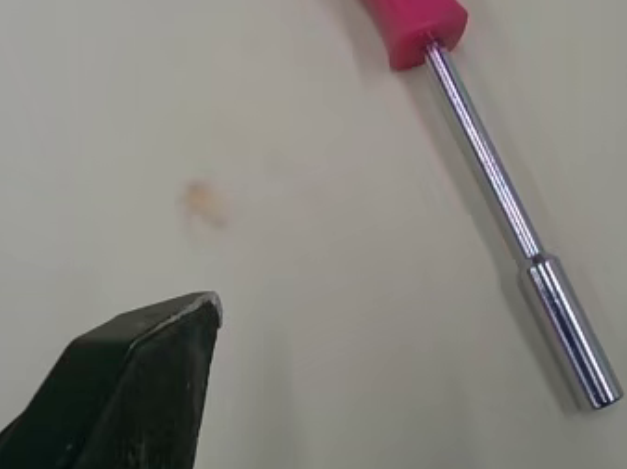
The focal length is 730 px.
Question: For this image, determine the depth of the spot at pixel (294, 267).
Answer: 156 mm

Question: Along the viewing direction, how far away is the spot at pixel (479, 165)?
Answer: 162 mm

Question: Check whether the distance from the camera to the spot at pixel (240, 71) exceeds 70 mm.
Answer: yes

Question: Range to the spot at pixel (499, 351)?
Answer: 150 mm

